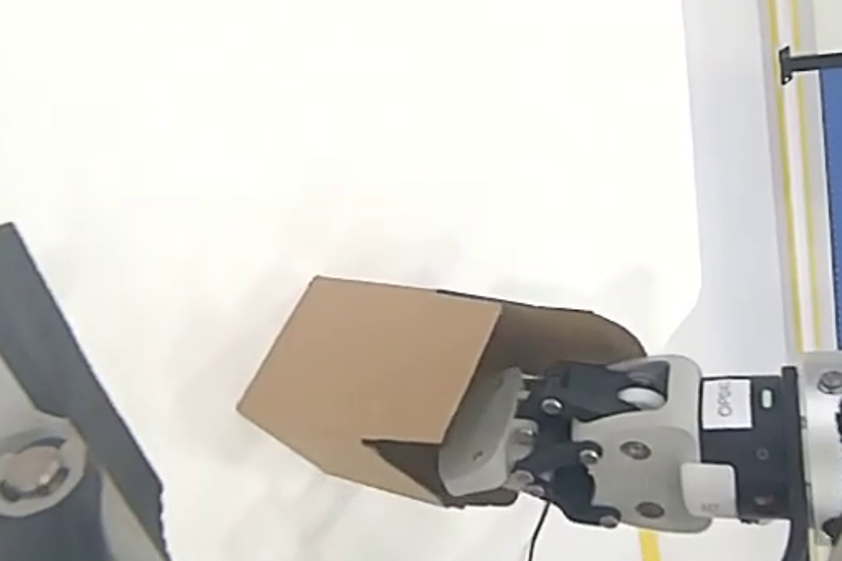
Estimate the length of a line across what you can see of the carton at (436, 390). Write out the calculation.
Real size ≈ 9.1 cm
Edge pixels: (421, 498), (450, 293)
Size in the image = sqrt((450 - 421)^2 + (498 - 293)^2) = 207 px
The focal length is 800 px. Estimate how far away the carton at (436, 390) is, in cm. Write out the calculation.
Distance = focal length * real size / size in the image = 800 * 9.1 / 207 = 35.2 cm
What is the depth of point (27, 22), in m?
0.28
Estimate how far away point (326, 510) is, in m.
0.43
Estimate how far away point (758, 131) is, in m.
3.03
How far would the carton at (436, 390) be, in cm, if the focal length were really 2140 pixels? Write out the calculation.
Distance = focal length * real size / size in the image = 2140 * 9.1 / 207 = 94.1 cm
